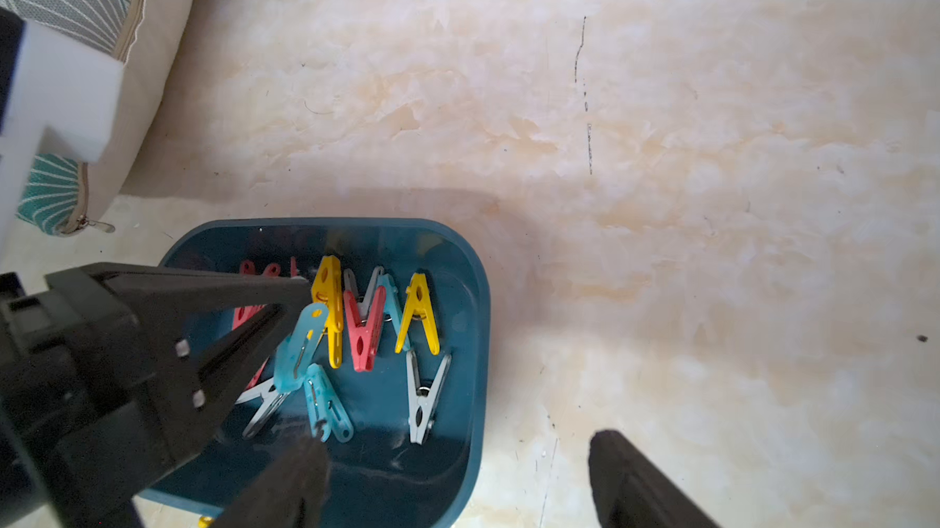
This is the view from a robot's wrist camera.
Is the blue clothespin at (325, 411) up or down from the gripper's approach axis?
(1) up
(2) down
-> 2
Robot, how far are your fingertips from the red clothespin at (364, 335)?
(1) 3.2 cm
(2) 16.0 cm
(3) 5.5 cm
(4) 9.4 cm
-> 2
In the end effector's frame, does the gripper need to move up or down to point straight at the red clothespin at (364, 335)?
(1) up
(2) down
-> 2
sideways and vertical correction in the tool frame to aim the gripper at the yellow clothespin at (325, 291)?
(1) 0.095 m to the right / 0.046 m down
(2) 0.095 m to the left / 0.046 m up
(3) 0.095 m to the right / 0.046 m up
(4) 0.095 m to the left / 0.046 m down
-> 4
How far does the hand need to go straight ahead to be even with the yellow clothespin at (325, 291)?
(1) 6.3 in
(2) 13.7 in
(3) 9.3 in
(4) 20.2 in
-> 1
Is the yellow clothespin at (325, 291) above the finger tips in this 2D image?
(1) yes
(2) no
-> 1
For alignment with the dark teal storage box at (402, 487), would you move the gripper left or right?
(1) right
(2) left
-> 2
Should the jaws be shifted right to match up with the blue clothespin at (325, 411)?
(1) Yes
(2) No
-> 2
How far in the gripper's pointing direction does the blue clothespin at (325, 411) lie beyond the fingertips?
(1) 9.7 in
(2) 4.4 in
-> 2
